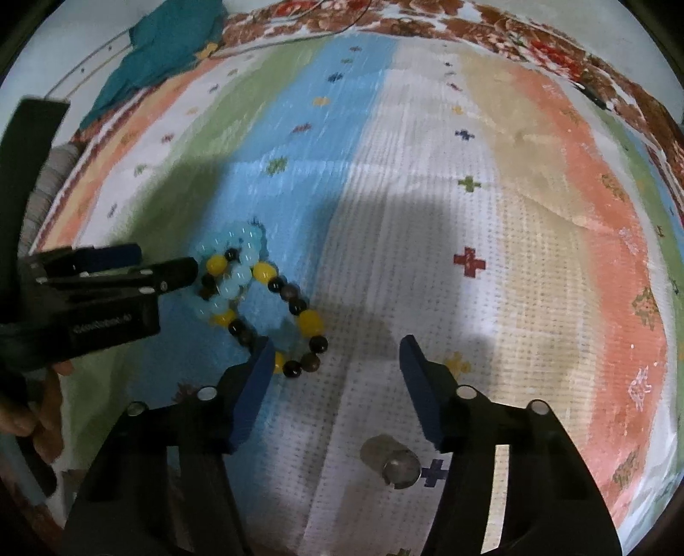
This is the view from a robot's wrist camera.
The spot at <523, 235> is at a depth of 0.139 meters.
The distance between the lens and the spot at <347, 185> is 0.170 meters.
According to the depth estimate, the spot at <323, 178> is 0.176 meters from the camera.
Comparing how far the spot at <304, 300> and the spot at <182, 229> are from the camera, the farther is the spot at <182, 229>.
